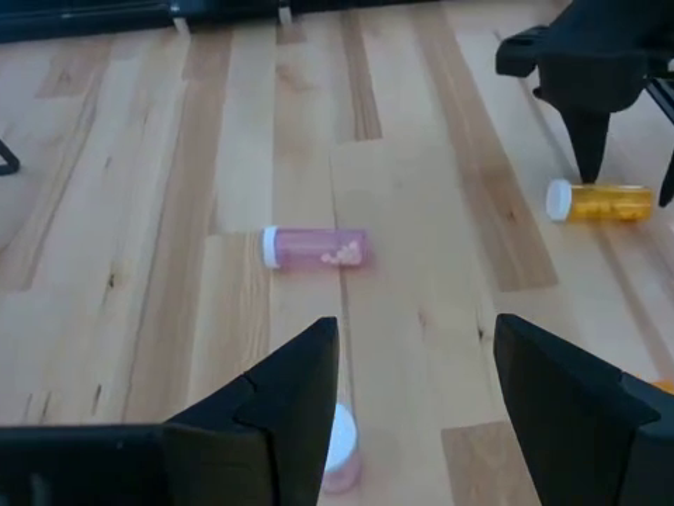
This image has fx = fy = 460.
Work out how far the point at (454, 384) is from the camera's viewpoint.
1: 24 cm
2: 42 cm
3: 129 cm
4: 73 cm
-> 1
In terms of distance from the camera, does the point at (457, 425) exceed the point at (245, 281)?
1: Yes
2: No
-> 2
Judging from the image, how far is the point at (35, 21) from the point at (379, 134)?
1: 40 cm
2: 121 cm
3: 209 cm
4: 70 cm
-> 1
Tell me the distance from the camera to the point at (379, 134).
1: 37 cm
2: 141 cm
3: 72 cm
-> 1
